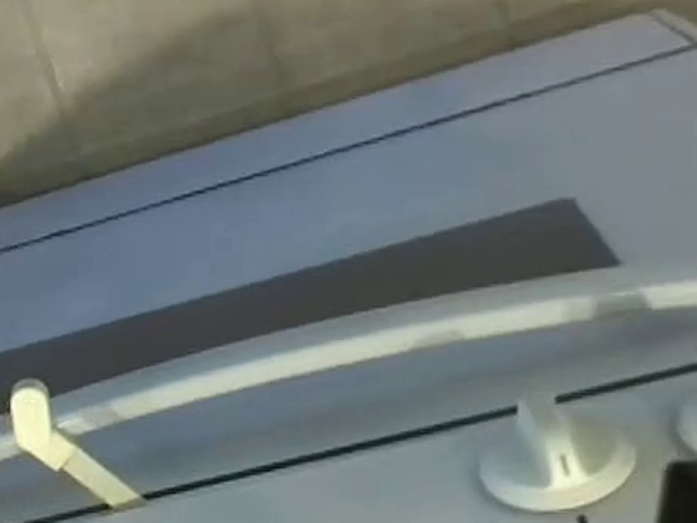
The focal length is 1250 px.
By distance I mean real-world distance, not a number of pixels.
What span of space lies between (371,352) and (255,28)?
78.8 cm

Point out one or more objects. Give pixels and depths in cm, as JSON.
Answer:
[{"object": "cream lever", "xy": [81, 465], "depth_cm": 56.4}]

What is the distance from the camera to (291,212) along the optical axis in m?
0.96

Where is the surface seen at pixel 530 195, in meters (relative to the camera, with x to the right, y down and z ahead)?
(0.111, -0.041, 0.850)

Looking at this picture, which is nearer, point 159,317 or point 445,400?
point 445,400

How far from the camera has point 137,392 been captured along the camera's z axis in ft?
1.93

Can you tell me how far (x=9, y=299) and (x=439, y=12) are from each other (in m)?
0.57

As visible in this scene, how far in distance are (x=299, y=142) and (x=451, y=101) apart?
5.20 inches

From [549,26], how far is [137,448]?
2.684 ft

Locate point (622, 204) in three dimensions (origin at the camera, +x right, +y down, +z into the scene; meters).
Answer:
(0.156, -0.032, 0.794)

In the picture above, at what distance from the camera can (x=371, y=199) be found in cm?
93.7

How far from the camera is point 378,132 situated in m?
1.09

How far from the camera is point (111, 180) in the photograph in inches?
48.55

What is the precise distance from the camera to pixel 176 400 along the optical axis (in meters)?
0.59

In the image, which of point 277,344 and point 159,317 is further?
point 159,317

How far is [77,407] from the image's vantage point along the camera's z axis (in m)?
0.59

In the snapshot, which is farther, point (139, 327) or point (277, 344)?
point (139, 327)

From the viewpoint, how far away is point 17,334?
875mm
